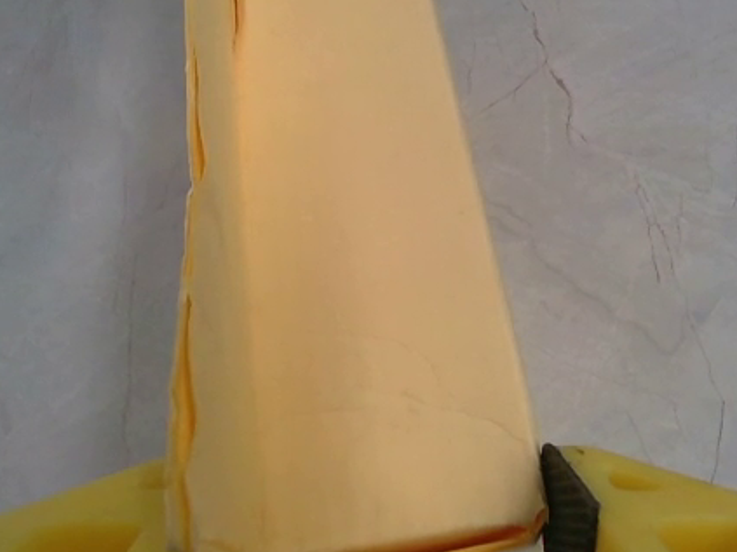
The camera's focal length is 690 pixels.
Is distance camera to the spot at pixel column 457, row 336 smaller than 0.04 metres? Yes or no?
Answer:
No.
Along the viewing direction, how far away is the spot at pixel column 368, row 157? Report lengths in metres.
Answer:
0.11 metres.
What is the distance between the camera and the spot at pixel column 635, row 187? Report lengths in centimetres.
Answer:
20 centimetres.
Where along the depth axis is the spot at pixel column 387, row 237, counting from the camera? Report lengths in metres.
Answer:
0.10 metres.
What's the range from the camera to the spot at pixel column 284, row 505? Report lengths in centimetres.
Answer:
9 centimetres.
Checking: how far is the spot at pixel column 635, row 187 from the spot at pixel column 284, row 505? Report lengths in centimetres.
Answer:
16 centimetres.
